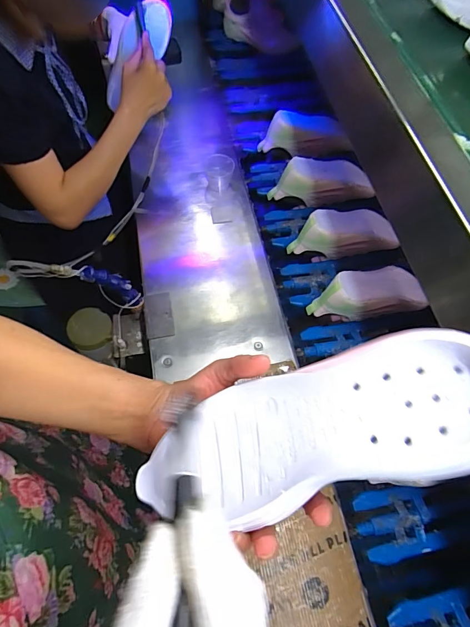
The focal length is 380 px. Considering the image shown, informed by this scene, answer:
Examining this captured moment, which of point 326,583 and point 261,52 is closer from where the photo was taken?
point 326,583

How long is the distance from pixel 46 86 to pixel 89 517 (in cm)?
67.6

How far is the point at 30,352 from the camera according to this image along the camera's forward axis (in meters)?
0.306

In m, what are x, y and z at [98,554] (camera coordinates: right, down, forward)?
(-0.134, 0.235, 0.374)

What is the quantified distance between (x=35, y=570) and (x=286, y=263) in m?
0.604

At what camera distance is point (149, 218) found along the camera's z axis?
2.552ft

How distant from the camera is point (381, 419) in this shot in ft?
0.726

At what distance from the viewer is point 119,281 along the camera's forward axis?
0.610 meters

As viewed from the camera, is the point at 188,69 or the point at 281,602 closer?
the point at 281,602

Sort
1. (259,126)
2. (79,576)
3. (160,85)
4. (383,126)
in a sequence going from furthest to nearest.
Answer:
(259,126), (383,126), (160,85), (79,576)

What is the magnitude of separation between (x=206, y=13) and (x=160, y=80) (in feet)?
1.863

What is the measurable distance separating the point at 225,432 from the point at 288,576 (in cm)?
34.1

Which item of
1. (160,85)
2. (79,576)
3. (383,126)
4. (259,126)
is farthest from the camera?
(259,126)

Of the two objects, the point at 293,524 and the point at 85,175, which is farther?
the point at 85,175

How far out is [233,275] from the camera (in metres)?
0.696

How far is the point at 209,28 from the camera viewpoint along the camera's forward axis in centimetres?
102.6

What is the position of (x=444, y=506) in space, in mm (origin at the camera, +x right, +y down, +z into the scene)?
(302, 278, 554)

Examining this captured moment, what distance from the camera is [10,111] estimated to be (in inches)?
21.68

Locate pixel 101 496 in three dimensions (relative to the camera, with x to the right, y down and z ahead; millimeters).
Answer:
(-178, 245, 514)

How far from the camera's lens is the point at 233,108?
923 mm

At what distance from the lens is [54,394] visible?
11.84 inches

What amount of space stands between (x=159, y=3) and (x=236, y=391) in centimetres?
68.7

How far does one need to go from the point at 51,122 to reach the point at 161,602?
2.311ft
